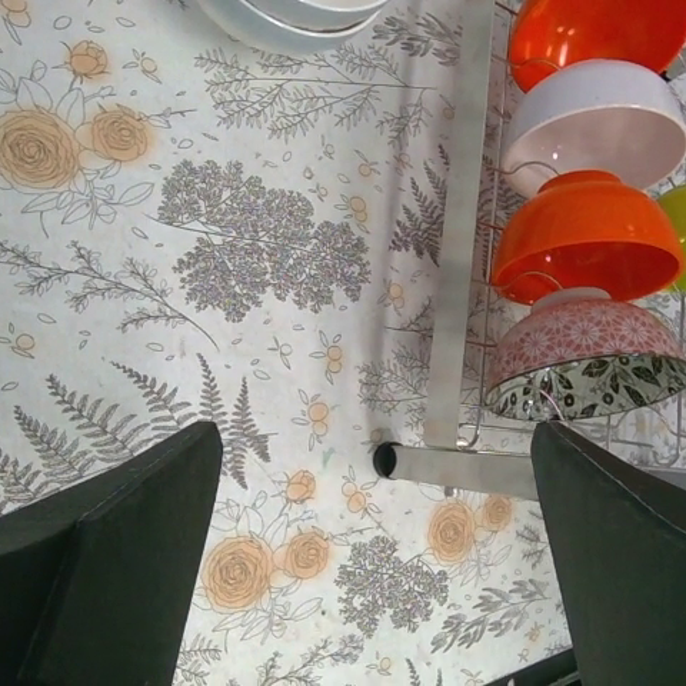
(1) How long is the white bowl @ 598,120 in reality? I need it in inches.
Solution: 4 inches.
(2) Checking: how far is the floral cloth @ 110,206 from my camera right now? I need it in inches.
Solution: 12 inches.
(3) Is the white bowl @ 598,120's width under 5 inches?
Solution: Yes.
